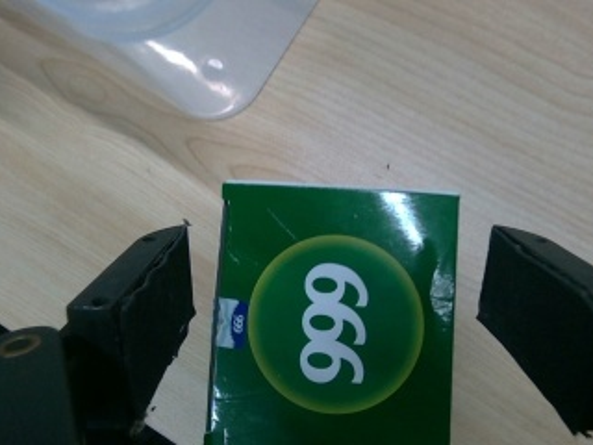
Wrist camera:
Query: distance from camera to the point at (519, 71)? In cm, please.
Result: It's about 20.1 centimeters away.
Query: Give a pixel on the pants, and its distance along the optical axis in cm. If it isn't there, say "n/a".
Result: n/a
Query: Where in the image can you see the green box? If it isn't there, say "n/a".
Result: (336, 314)
